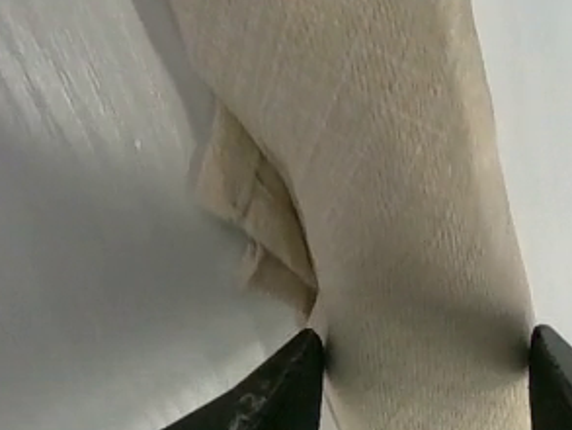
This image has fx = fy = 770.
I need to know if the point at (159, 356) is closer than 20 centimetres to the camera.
Yes.
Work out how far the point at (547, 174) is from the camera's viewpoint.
Around 19.6 centimetres.
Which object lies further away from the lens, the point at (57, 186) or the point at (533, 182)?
The point at (533, 182).
